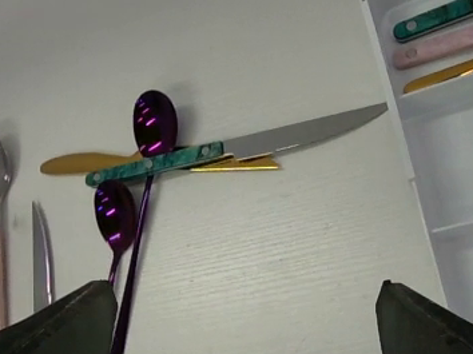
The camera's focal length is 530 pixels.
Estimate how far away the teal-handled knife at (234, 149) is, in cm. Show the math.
Physical span ~ 21.7 cm
Opposite edges: (87, 183), (374, 118)
Span in the image = sqrt((374 - 87)**2 + (183 - 118)**2) = 294 px
Distance from the camera = focal length * physical span / span in the image = 530 * 21.7 / 294 = 39.1 cm
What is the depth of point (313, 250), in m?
0.337
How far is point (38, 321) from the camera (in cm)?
10.9
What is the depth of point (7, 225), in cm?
45.8
